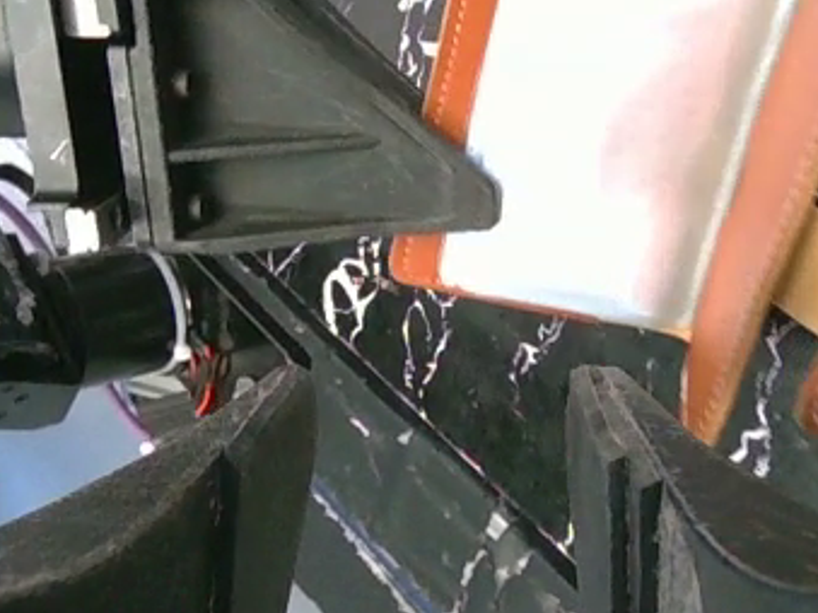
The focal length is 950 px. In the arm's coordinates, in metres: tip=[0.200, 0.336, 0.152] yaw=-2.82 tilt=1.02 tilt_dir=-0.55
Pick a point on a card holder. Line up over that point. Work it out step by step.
Card holder: pixel (647, 73)
Spot straight below the gripper: (740, 302)
Error right in the picture ≈ -0.025 m
Error up in the picture ≈ 0.051 m
Picture right, in the arm's axes = (cos(yaw), sin(yaw)) = (cos(-2.82), sin(-2.82)) = (-0.949, -0.316)
Picture up, in the arm's axes = (-sin(yaw), cos(yaw)) = (0.316, -0.949)
Move = error right * picture right + error up * picture up = -0.025 * (-0.949, -0.316) + 0.051 * (0.316, -0.949) = (0.040, -0.040) m
Target = tip + move = (0.200, 0.336) + (0.040, -0.040) = (0.240, 0.296) m
Length of the move = sqrt(0.040^2 + (-0.040)^2) = 0.057 m
Lined up already (within 0.02 m)? 0.057 >= 0.02, so no
